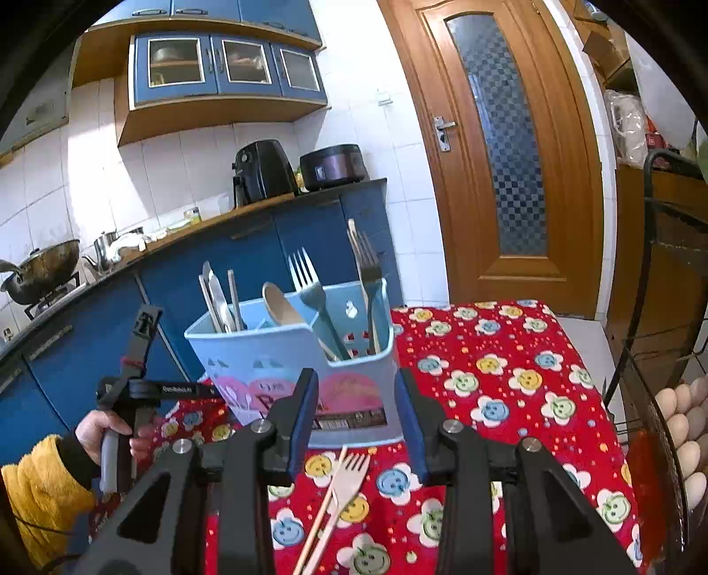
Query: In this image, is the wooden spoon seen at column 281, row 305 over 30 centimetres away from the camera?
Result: no
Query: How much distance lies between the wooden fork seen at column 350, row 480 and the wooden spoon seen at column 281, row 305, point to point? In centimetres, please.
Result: 16.0 centimetres
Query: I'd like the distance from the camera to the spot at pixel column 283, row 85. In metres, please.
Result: 0.967 metres
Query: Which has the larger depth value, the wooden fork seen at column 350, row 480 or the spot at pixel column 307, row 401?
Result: the wooden fork seen at column 350, row 480
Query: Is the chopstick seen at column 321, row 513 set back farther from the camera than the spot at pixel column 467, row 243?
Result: no
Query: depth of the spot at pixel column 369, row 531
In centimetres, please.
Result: 15.7 centimetres
